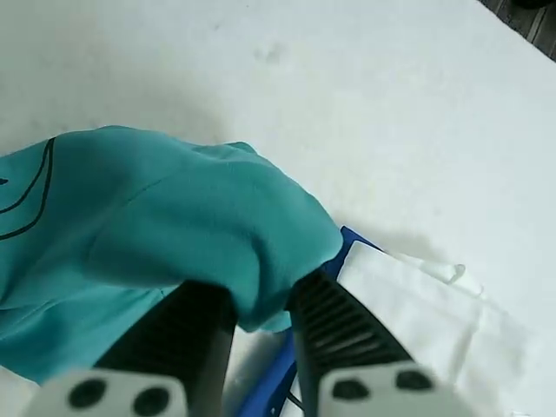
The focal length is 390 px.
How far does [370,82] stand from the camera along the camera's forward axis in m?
0.29

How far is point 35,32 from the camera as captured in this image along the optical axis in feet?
0.78

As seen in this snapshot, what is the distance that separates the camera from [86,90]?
0.795 ft

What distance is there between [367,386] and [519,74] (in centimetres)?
34.4

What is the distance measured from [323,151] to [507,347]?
177 millimetres

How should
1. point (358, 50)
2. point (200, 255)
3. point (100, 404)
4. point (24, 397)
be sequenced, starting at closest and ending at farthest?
1. point (100, 404)
2. point (200, 255)
3. point (24, 397)
4. point (358, 50)

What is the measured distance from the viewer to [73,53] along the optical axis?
24.2 centimetres

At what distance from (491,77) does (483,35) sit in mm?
35

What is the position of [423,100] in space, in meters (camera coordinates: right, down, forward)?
(0.105, -0.084, 0.304)

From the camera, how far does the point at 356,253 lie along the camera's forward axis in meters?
0.25

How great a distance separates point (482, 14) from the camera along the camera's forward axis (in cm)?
32.3

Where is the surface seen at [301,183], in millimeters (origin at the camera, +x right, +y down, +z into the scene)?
(10, -18, 276)

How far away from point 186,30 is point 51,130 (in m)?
0.11

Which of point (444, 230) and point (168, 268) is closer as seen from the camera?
point (168, 268)

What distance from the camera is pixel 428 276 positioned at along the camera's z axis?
0.832 ft

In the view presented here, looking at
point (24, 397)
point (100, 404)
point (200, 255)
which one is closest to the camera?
point (100, 404)

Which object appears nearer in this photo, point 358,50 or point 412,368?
point 412,368

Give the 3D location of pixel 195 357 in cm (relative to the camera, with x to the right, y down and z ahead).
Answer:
(-2.1, 3.3, 8.8)

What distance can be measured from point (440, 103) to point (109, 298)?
0.27 m

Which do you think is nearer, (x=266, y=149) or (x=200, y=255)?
(x=200, y=255)

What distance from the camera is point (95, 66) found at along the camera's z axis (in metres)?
0.24

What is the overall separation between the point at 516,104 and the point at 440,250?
14.1 cm

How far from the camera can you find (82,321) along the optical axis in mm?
213
